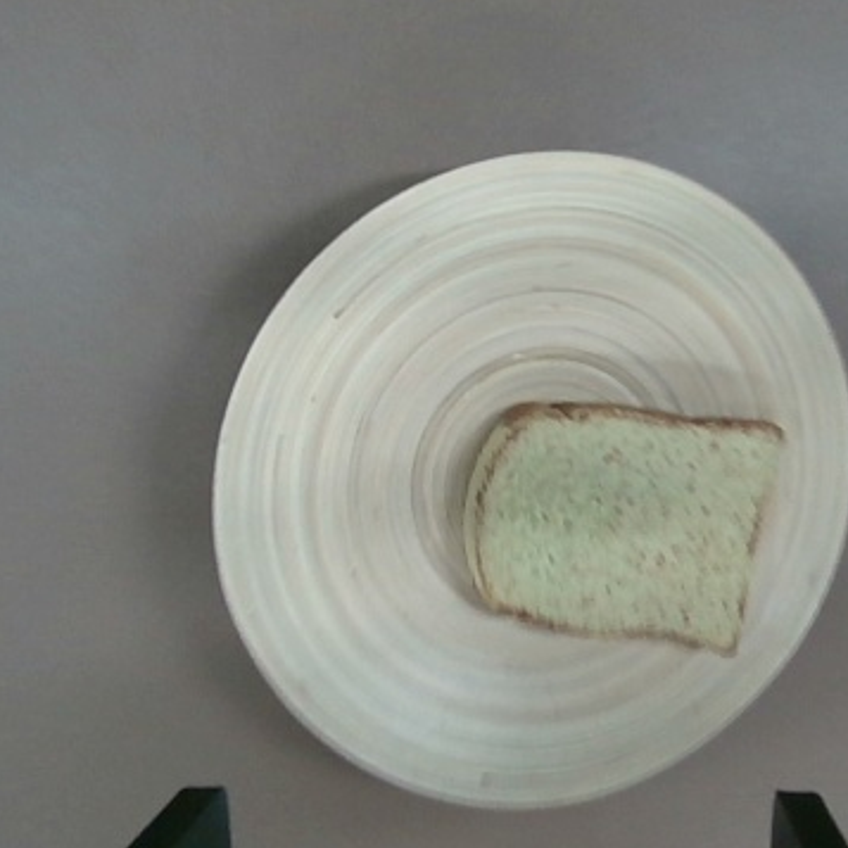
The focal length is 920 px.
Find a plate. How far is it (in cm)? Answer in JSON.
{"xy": [559, 274], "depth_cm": 41.3}
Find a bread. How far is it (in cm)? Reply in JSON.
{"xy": [611, 523], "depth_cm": 43.9}
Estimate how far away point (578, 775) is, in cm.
46.5
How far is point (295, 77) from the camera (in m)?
0.380
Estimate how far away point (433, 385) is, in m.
0.413
